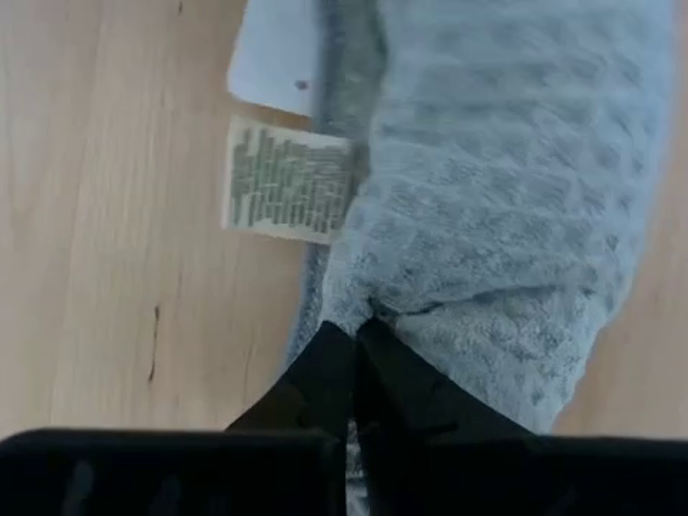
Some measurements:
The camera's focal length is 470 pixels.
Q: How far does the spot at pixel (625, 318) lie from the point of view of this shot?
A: 4.5 inches.
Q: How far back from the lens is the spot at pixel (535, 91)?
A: 3.9 inches.
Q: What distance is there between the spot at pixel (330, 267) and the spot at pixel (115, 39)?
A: 3.0 inches.
